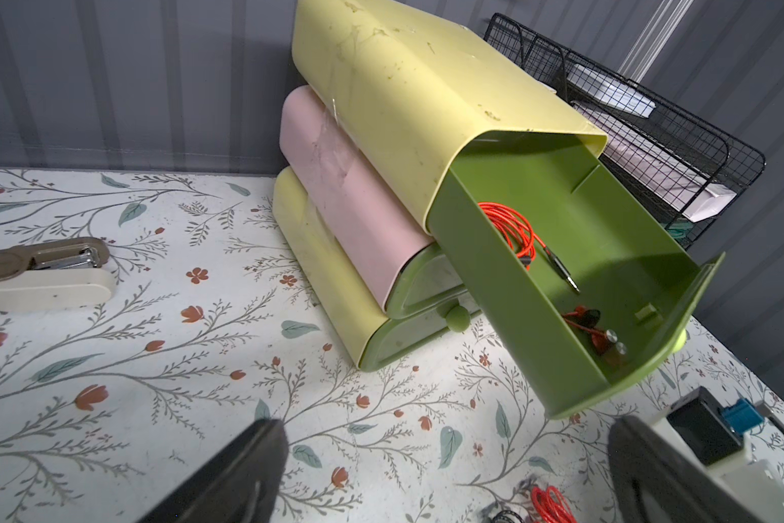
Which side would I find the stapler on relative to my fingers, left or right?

left

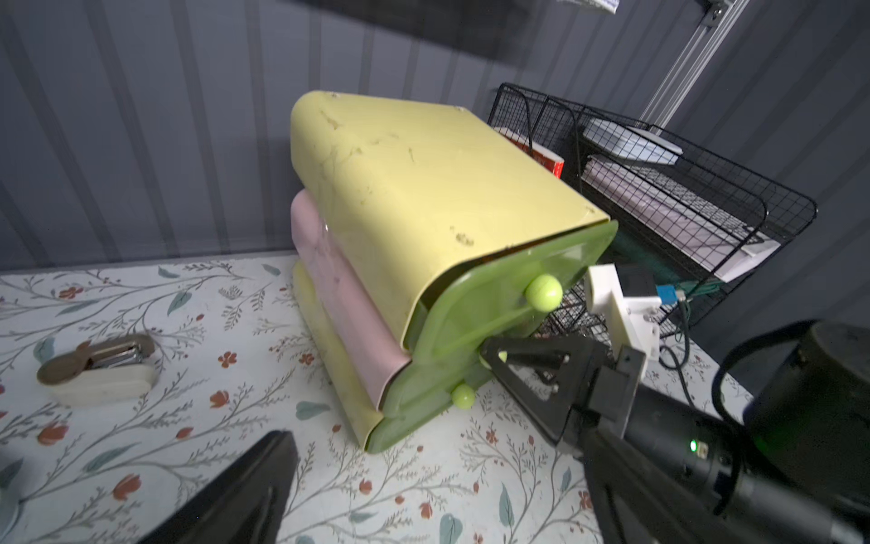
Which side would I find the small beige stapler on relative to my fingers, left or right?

left

